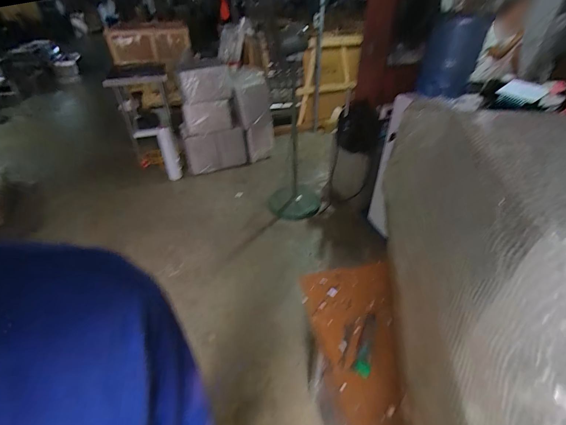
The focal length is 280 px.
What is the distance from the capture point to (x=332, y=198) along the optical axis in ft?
7.638

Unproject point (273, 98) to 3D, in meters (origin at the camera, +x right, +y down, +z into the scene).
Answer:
(-0.094, -1.132, 2.756)

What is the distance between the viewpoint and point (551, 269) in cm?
27.9

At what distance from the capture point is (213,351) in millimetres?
1433

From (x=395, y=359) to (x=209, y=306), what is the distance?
1.196 m

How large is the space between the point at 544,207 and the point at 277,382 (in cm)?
127.0

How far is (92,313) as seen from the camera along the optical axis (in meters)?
0.173

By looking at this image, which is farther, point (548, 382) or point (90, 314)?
point (548, 382)

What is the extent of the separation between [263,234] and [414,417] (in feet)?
5.567

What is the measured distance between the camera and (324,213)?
2.213 m

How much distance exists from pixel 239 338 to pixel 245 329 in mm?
56

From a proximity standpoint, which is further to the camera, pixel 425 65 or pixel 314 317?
pixel 425 65

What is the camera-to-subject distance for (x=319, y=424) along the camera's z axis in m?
1.133

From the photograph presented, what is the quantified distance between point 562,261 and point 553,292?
38mm

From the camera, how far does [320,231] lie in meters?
2.115

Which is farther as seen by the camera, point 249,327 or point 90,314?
point 249,327

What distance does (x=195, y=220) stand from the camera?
2344 mm

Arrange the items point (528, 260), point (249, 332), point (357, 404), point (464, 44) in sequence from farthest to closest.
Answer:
point (249, 332) > point (464, 44) > point (357, 404) > point (528, 260)

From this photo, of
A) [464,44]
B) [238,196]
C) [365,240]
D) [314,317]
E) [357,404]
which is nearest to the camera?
[357,404]

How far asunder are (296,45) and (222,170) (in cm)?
129.3

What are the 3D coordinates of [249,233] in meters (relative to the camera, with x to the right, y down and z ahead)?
(-0.265, 0.161, 2.207)

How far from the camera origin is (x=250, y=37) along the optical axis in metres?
2.263

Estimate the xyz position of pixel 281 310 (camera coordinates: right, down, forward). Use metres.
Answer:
(-0.007, 0.530, 1.536)
